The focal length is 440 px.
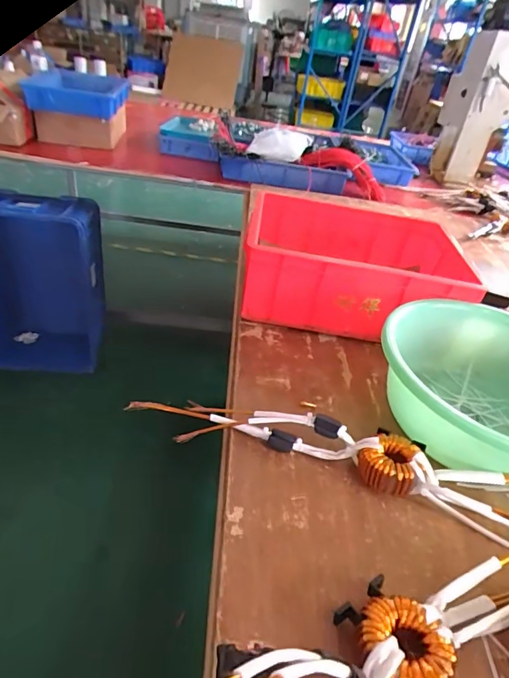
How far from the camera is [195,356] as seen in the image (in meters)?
1.730

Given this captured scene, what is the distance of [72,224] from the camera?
3.956 feet

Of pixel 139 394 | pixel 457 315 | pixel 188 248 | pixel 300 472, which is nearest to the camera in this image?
pixel 300 472

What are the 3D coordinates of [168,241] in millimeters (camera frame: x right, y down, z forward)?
(-470, -536, 2400)

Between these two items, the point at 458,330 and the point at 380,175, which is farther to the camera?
the point at 380,175

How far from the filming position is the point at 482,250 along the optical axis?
3.982 feet

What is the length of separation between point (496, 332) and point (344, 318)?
0.776ft

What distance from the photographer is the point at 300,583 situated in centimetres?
42.1

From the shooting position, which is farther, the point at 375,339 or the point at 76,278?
the point at 76,278

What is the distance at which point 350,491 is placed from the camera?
519 mm

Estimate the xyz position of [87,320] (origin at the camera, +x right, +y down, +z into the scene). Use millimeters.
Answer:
(-600, -68, 1573)

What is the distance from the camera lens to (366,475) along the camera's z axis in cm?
51.8

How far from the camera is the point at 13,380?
4.698ft

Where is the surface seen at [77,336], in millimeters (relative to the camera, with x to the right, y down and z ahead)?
(-677, -9, 1674)

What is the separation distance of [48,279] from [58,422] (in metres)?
0.459

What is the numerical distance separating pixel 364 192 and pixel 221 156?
0.467 metres

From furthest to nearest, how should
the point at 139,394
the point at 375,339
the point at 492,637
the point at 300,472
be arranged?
1. the point at 139,394
2. the point at 375,339
3. the point at 300,472
4. the point at 492,637

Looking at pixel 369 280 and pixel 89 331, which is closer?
pixel 369 280

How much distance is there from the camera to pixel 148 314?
5.513ft

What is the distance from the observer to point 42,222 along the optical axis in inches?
47.30

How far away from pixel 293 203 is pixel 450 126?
1.110 metres

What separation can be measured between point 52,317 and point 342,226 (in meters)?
1.110

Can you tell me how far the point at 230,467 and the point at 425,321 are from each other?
1.272 ft
